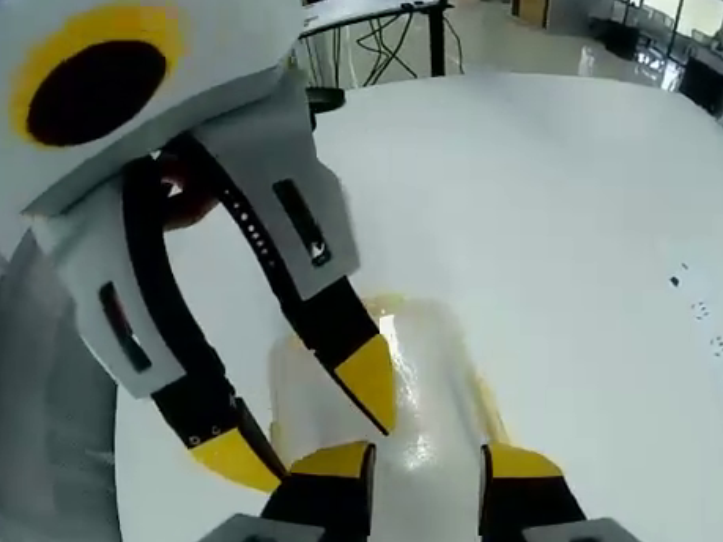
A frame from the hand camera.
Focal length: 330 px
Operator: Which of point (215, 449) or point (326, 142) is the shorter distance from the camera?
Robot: point (215, 449)
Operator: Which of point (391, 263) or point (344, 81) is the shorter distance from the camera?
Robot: point (391, 263)
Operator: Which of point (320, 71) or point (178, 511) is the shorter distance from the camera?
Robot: point (178, 511)
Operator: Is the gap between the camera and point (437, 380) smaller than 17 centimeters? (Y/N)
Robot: N
